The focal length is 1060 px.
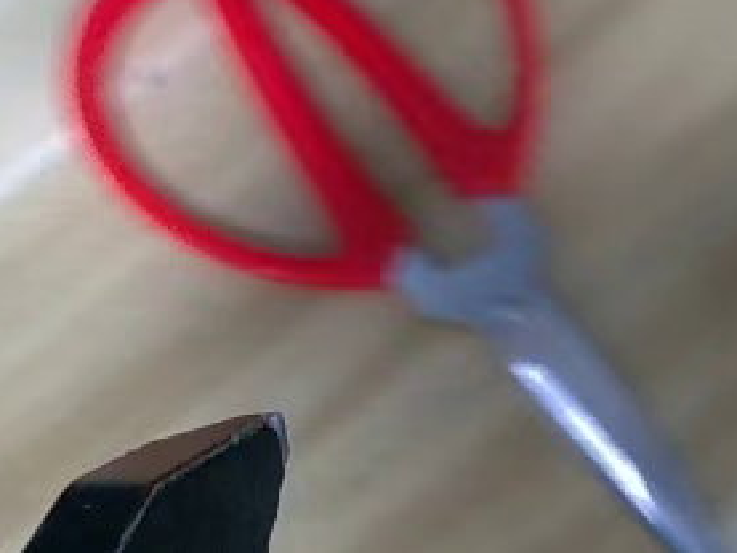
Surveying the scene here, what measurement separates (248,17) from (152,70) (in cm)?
2.3

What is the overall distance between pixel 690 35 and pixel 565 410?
0.273 feet

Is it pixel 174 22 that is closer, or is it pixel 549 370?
pixel 549 370

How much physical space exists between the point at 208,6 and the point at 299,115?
0.04 metres

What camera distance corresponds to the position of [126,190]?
210 millimetres

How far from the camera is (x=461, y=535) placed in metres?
0.18

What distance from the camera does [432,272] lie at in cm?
19.4

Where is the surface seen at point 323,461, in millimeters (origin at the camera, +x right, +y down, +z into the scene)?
(-8, 34, 194)

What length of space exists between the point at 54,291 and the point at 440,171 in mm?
77

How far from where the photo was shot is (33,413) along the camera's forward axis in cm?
20.7

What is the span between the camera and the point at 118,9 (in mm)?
222

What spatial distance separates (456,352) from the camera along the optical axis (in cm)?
19.5

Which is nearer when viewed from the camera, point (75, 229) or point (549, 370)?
point (549, 370)

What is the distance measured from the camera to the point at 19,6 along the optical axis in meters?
0.23

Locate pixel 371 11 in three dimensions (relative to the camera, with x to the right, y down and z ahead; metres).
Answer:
(0.001, -0.053, 0.218)

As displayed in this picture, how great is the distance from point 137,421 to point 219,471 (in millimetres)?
115

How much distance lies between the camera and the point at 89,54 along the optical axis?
21.8 cm

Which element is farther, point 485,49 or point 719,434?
point 485,49

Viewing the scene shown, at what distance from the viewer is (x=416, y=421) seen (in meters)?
0.19

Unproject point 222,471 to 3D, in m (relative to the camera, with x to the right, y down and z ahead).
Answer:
(-0.012, 0.017, 0.092)

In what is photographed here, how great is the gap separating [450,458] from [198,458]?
0.354 feet
